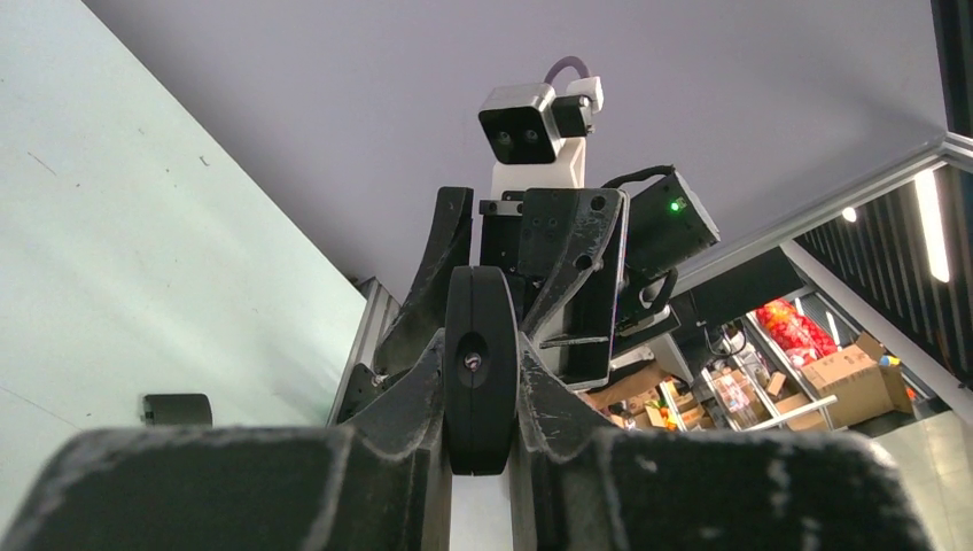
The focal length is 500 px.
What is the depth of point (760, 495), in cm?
3.2
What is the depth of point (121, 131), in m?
0.548
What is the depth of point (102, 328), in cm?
42.4
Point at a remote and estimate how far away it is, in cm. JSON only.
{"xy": [480, 392], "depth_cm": 8.7}
